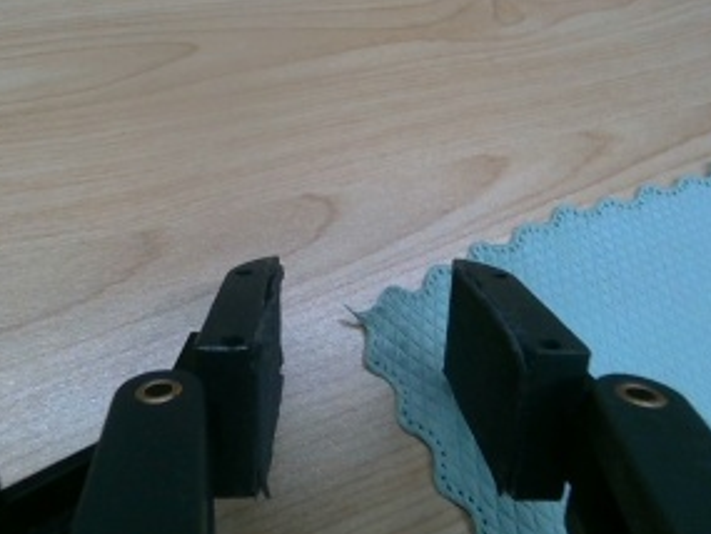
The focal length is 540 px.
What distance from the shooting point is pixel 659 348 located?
0.424 feet

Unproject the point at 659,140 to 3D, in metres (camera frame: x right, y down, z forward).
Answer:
(0.089, -0.037, 0.167)

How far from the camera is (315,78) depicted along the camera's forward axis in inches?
6.09

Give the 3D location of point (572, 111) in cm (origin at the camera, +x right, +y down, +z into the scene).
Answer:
(6.4, -4.6, 16.7)

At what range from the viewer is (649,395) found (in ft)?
0.231

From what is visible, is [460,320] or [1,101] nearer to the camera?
[460,320]

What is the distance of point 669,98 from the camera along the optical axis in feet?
0.586

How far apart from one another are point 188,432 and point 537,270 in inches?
3.87

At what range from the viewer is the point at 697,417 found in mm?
66

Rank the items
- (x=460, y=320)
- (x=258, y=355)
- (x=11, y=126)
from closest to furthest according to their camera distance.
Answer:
(x=258, y=355)
(x=460, y=320)
(x=11, y=126)

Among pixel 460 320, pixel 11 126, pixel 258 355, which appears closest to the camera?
pixel 258 355

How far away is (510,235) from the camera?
0.138 m

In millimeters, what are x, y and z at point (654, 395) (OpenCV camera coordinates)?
(37, 16, 70)

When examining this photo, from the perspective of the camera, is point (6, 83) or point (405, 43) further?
point (405, 43)

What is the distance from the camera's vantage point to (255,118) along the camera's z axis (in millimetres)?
143

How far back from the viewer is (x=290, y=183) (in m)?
0.134

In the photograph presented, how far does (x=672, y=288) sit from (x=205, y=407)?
0.399 feet

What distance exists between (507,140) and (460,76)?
2.7 centimetres

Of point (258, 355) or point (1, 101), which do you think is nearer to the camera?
point (258, 355)

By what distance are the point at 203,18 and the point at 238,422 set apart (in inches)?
5.23

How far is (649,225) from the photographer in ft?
0.486

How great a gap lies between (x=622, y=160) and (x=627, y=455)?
121 millimetres

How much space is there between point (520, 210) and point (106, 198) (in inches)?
4.02
